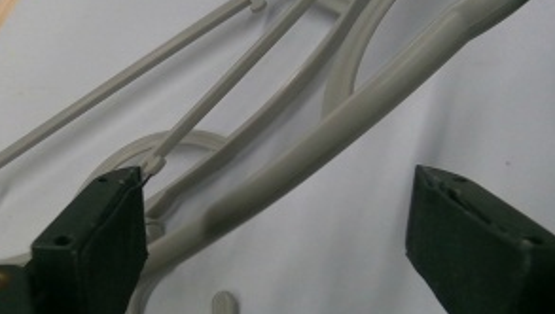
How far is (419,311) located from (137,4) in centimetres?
29.2

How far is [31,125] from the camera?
29.9 cm

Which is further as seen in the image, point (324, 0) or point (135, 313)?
point (324, 0)

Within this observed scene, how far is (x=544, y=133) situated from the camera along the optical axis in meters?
0.18

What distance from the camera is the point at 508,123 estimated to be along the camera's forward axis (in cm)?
18.6

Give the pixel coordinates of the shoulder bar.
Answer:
[324, 133]

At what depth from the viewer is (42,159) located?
277 mm

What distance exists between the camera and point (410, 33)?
0.22 m

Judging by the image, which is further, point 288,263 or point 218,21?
point 218,21

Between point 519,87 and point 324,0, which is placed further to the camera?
point 324,0

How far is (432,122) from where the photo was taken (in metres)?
0.20

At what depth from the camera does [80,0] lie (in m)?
0.35

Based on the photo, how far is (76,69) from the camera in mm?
310

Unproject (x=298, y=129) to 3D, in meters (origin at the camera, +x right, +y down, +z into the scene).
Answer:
(0.010, -0.014, 0.219)

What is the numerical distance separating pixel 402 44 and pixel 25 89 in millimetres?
293

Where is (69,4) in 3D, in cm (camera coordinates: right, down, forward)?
(-19.0, -13.9, 35.7)

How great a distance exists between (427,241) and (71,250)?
0.244 ft
